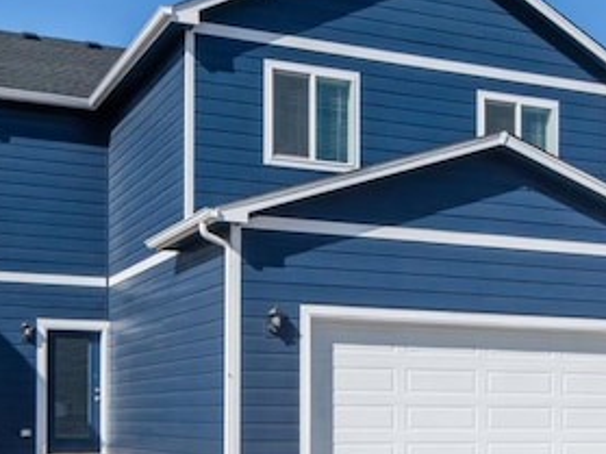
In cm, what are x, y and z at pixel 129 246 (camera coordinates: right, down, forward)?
(-244, 28, 1773)

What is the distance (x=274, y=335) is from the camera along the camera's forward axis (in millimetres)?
13084

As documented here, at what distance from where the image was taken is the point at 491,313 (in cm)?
1408

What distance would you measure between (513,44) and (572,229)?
390 cm

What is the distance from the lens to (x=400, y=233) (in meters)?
13.8

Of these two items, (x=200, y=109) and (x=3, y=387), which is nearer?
(x=200, y=109)

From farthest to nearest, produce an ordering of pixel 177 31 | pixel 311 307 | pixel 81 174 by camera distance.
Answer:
pixel 81 174 > pixel 177 31 > pixel 311 307

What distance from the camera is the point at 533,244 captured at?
47.3ft

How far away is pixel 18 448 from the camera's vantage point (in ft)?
59.8

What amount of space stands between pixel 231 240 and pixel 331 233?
1.16 meters

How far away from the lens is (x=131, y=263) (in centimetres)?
1754

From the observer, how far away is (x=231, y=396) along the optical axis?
42.4ft

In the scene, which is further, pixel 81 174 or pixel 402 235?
pixel 81 174

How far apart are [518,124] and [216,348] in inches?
246

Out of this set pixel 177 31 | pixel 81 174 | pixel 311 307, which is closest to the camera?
pixel 311 307

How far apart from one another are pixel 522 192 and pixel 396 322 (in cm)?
229

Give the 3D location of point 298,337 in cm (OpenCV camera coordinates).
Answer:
(-4, 119, 1319)

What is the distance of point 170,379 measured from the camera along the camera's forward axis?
50.0 feet

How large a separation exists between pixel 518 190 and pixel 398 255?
179 cm

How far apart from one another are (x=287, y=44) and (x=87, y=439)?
21.9 feet

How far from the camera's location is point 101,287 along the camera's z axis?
1893 centimetres

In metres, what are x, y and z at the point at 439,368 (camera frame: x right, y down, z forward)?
(1.55, 1.61, 13.85)
